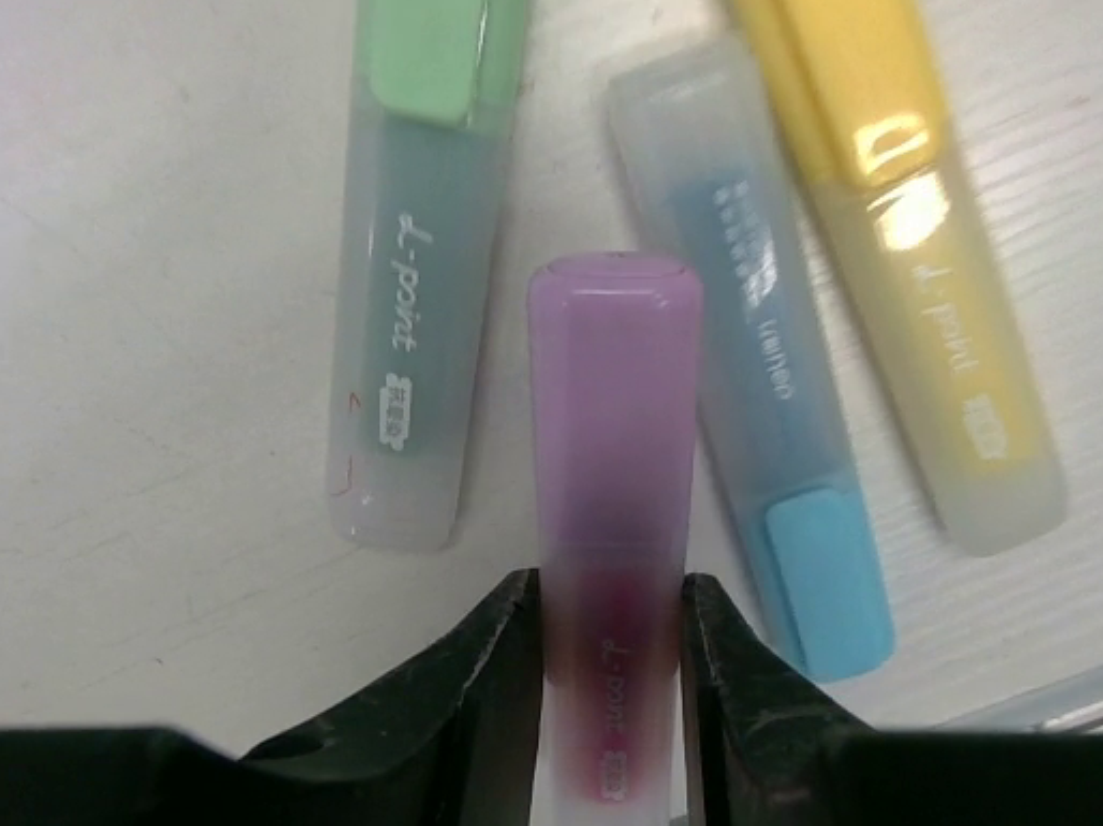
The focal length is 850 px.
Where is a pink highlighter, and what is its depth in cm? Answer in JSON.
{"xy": [614, 318], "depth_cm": 10.9}
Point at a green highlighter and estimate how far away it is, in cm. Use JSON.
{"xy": [438, 37], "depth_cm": 11.5}
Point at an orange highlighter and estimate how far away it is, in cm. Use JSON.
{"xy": [840, 39], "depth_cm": 11.7}
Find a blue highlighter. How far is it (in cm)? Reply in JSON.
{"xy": [692, 119], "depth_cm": 12.7}
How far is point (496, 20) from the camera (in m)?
0.117
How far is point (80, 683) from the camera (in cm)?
17.7
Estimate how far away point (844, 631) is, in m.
0.159
